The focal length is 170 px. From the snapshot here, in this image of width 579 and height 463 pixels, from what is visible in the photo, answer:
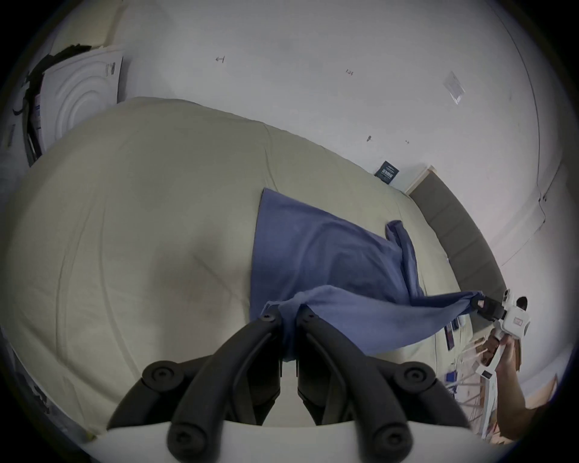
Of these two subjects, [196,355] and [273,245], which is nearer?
[196,355]

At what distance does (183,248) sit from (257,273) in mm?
126

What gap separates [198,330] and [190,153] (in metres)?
0.41

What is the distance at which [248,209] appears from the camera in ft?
1.13

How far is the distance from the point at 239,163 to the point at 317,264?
1.090 feet

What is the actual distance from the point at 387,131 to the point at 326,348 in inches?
48.68

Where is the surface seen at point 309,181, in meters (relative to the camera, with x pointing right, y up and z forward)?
(0.064, 0.165, 0.535)

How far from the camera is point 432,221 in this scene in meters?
0.92

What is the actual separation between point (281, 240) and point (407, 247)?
0.43 meters

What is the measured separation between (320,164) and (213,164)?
45.1 centimetres

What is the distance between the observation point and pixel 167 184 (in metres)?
0.29

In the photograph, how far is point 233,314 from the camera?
0.705 feet

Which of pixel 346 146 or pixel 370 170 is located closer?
pixel 346 146

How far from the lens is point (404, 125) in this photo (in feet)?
2.67

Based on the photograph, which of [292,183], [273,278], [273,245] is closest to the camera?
[273,278]

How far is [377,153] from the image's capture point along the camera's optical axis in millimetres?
1000

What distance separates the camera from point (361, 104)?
2.462 ft

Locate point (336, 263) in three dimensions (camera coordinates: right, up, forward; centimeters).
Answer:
(10.3, -6.9, 36.2)

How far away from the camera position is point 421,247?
2.197ft

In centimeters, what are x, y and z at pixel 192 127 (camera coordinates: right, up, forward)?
(-33.7, 36.2, 46.1)

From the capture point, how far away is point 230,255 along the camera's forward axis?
268mm

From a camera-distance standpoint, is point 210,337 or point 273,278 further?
point 273,278

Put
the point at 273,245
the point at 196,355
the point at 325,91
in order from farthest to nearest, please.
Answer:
the point at 325,91
the point at 273,245
the point at 196,355
